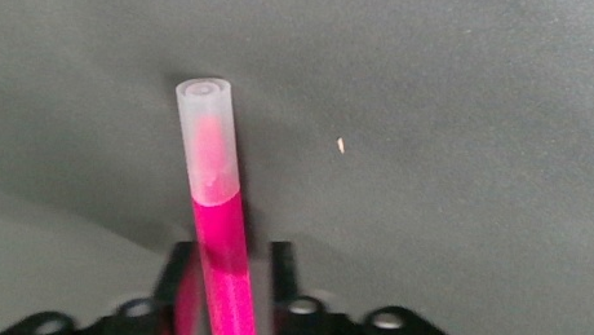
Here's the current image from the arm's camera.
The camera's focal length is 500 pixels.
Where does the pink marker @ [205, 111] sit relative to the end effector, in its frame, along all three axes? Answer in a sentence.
You'd move 0.7 cm to the left, 6.2 cm up and 1.6 cm back.

